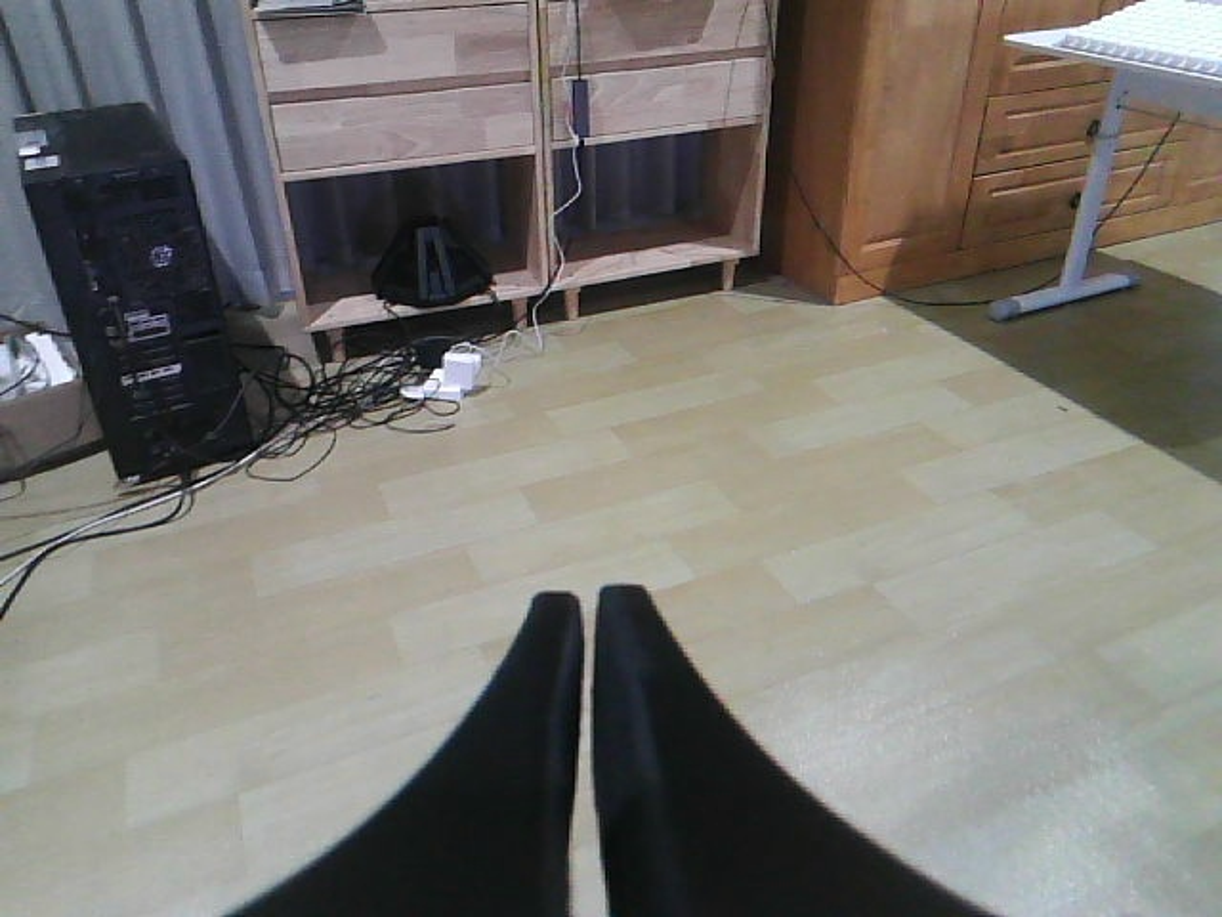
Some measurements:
The span of the black computer tower along its longest direction is seventy-four centimetres.
From where the picture was taken, the black computer tower is about one hundred fifty-four centimetres away.
